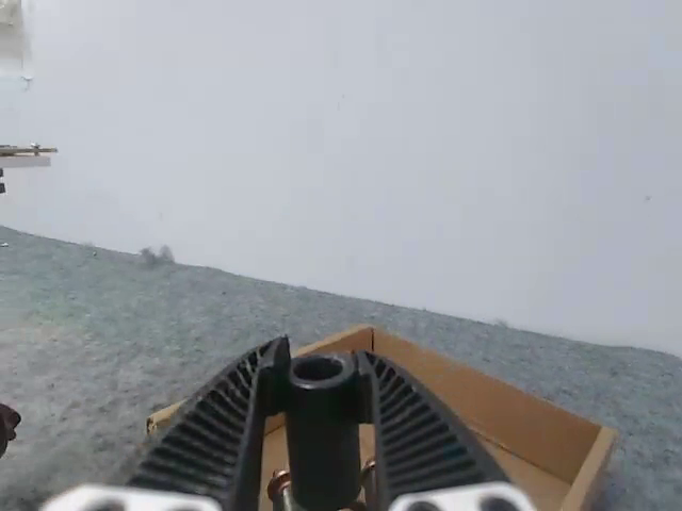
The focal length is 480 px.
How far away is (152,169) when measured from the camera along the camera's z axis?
51.1cm

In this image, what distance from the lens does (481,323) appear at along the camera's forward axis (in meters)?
0.418

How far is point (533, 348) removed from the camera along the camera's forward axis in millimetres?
379

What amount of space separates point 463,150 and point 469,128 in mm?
19

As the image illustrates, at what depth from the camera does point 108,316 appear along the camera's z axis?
391 mm

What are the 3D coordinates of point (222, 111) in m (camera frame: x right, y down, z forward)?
(-0.126, -0.141, 0.469)

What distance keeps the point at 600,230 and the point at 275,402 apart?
350 mm

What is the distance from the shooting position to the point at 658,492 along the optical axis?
238mm

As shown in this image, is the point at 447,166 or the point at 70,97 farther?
the point at 70,97

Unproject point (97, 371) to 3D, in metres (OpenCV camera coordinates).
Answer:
(-0.165, 0.075, 0.314)

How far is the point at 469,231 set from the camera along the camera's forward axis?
1.369 ft

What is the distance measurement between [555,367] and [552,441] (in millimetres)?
117

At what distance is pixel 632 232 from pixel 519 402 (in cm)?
20.5

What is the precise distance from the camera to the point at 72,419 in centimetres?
26.8

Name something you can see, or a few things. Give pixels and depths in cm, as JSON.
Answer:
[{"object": "black tubular sleeve", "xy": [322, 427], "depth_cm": 11.6}]

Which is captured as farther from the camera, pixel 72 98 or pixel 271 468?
pixel 72 98

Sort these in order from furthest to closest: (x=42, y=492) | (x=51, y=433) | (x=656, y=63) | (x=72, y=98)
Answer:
(x=72, y=98) → (x=656, y=63) → (x=51, y=433) → (x=42, y=492)

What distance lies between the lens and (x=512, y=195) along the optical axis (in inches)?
15.74
